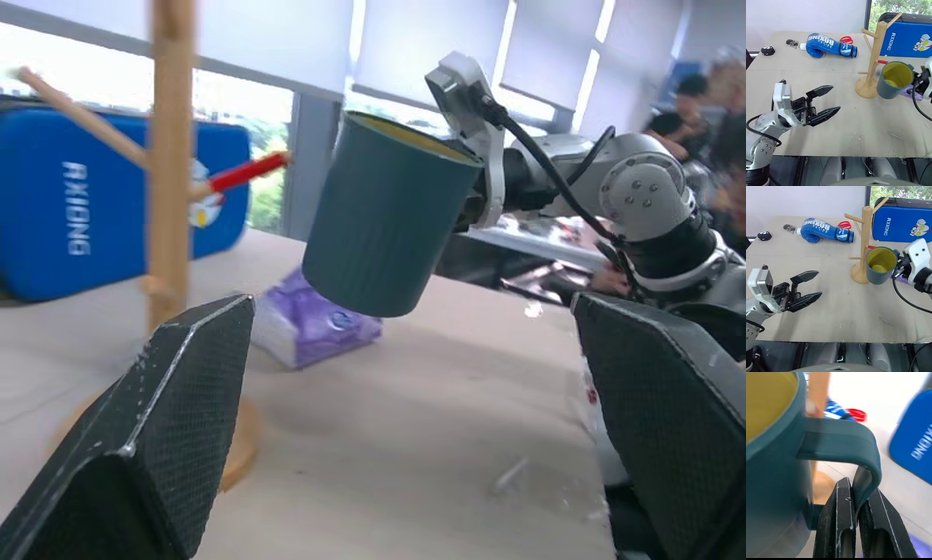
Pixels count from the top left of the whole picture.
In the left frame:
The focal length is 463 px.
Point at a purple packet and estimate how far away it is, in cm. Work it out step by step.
Position in the image: (312, 328)
Opposite edges: (261, 294), (346, 352)
Size in pixels = √((346 - 261)² + (352 - 294)²) = 103 px
True size ≈ 9.4 cm
Depth = focal length · true size / size in pixels = 463 · 9.4 / 103 = 42.3 cm
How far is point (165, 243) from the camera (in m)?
0.245
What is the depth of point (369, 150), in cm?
24.7
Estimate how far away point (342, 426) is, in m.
0.335
